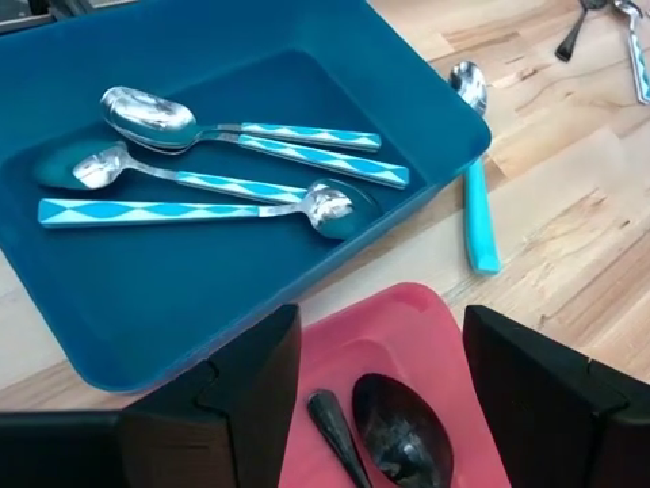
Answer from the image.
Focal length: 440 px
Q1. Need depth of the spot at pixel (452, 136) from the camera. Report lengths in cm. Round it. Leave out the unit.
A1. 29

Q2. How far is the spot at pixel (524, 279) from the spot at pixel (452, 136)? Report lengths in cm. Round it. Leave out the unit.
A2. 12

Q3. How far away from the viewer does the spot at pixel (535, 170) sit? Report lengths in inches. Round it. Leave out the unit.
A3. 14

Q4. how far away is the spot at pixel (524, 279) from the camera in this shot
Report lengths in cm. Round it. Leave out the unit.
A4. 31

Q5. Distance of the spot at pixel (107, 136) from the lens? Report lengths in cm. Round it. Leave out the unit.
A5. 28

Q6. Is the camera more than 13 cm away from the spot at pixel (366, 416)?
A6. yes

